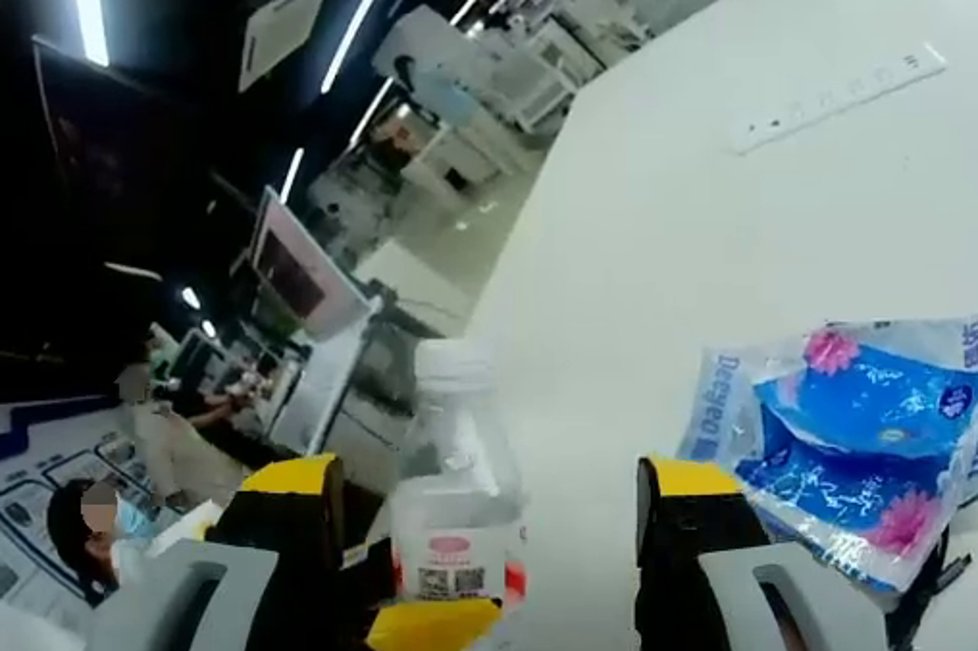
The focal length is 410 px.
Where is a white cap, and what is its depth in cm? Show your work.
Pixel: (451, 366)
Opposite edges: (414, 365), (491, 365)
Size in the image = 491 - 414 = 77 px
Real size ≈ 2.9 cm
Distance from the camera = focal length × real size / size in the image = 410 × 2.9 / 77 = 15.4 cm
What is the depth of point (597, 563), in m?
0.232
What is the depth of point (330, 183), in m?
4.671
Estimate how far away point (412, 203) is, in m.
4.854
